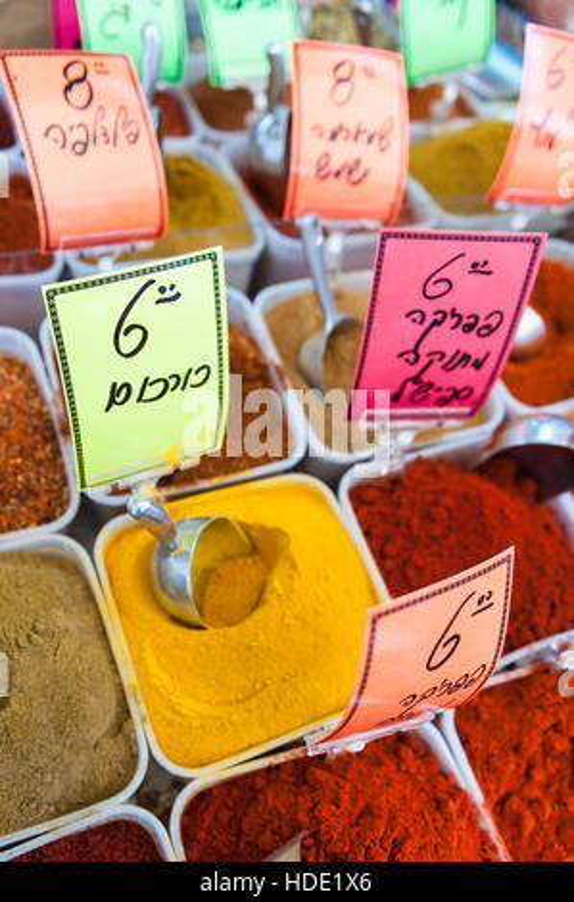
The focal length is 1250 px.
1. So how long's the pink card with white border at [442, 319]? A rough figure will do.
about 6 inches
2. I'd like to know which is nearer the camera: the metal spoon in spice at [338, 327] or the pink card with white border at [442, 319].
the pink card with white border
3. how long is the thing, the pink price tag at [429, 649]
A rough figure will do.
about 6 inches
